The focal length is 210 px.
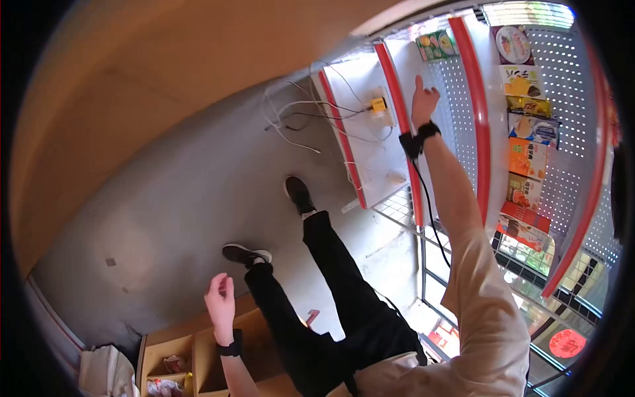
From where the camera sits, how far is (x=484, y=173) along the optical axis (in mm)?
374

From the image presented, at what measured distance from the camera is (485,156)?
1.154 feet

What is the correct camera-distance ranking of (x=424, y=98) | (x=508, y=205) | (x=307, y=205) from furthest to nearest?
(x=307, y=205) > (x=508, y=205) > (x=424, y=98)

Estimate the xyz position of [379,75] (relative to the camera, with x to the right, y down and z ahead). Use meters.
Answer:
(0.278, -0.525, 0.777)

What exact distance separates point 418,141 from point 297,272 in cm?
103.5

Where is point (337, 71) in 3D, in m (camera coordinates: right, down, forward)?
(0.085, -0.503, 0.738)

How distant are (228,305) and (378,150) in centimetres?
85.7

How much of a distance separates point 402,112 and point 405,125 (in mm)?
41

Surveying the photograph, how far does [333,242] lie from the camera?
709 mm

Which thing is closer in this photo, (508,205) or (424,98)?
(424,98)

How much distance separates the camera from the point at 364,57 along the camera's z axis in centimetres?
76.5

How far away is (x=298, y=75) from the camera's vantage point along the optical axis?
2.722 feet

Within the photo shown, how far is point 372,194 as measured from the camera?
98.7 centimetres

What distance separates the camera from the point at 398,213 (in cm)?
89.9

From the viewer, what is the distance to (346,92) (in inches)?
30.04

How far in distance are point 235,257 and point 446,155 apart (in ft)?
3.175

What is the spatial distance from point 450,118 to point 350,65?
47.1 centimetres

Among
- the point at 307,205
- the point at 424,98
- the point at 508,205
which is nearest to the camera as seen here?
the point at 424,98

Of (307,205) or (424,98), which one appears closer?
(424,98)

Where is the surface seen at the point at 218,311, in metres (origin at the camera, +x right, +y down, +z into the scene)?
(-0.212, 0.256, 0.346)

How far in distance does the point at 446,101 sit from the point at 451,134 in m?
0.138

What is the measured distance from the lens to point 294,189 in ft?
3.171
